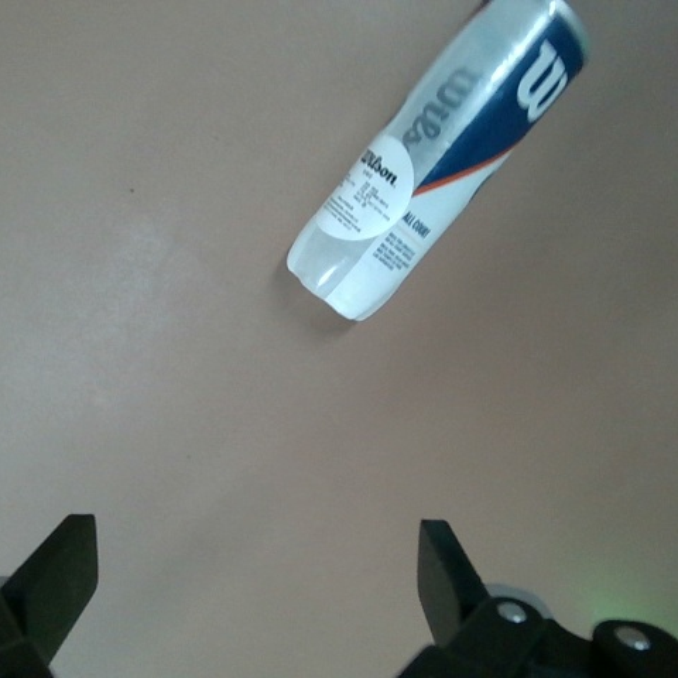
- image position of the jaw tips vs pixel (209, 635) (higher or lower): higher
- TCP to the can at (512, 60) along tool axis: 15.9 cm
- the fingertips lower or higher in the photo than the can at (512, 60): lower
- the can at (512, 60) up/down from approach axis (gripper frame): 20.9 cm up
